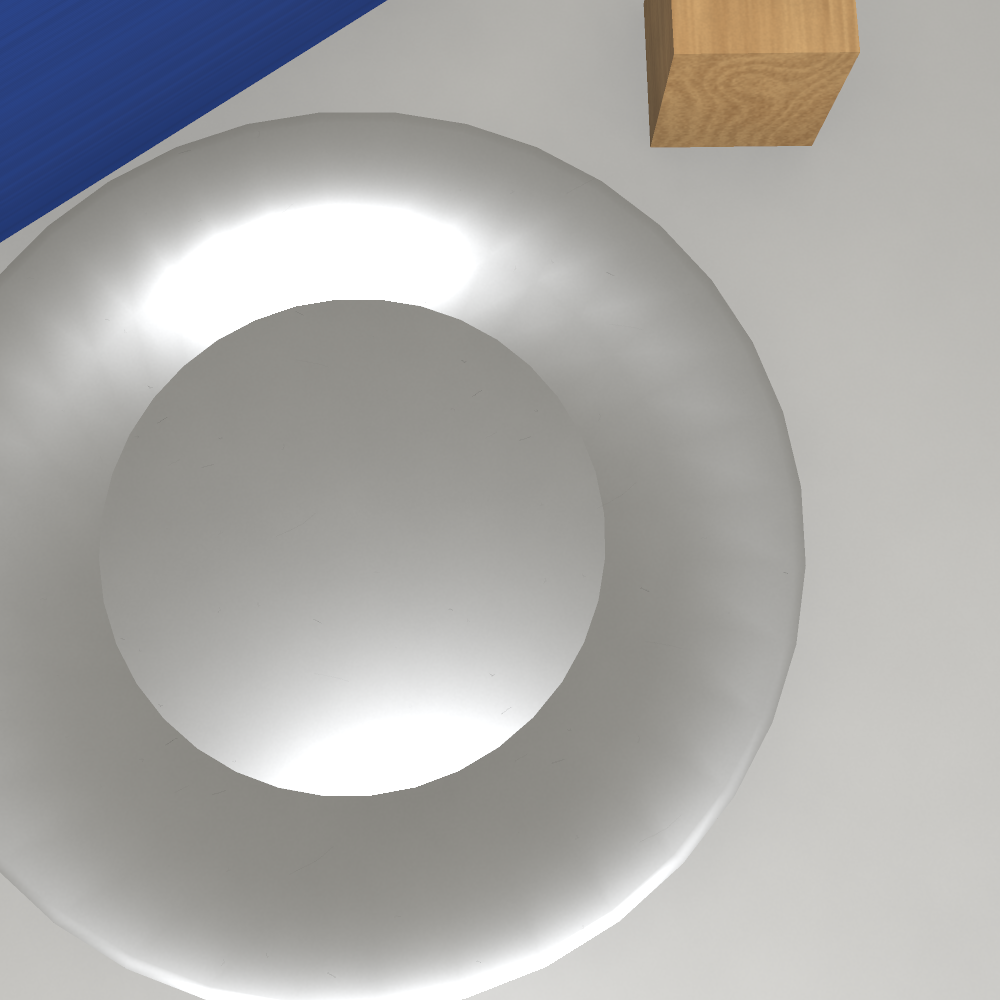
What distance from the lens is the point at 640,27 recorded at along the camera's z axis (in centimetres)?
35.0

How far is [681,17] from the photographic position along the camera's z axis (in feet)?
0.981

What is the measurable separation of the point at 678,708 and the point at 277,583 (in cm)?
10.7

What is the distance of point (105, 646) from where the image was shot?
0.306m

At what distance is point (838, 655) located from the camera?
311 millimetres

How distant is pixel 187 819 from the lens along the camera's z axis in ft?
0.960

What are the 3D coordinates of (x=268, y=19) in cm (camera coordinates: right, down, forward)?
(-6.3, -13.0, 32.5)

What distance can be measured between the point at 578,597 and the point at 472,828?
0.064m

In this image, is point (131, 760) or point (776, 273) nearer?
point (131, 760)

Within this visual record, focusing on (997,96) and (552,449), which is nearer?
(552,449)

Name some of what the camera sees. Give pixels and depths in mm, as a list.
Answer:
- cube [745,69]: 304 mm

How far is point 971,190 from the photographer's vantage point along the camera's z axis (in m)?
0.340

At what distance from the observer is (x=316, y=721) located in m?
0.303

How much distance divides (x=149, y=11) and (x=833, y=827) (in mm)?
264

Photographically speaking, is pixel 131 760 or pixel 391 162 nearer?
pixel 131 760

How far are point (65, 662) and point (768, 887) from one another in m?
0.185

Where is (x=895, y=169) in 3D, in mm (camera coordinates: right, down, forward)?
(112, -94, 341)

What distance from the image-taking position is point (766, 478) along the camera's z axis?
0.305 meters
